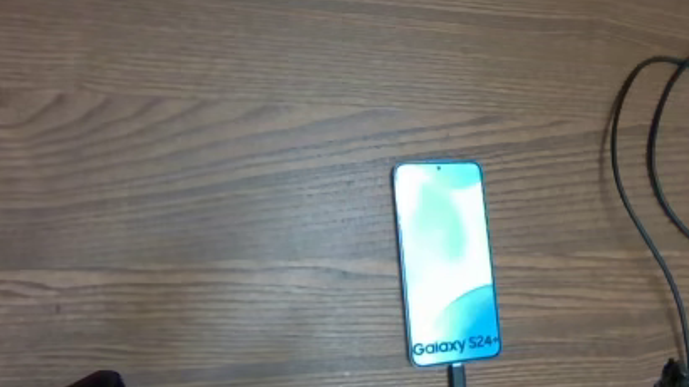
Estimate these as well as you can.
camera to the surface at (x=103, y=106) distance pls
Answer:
40 cm.
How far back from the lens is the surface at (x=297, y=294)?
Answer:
40 cm.
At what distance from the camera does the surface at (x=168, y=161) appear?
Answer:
40 cm.
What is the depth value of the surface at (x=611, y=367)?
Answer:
44 cm.
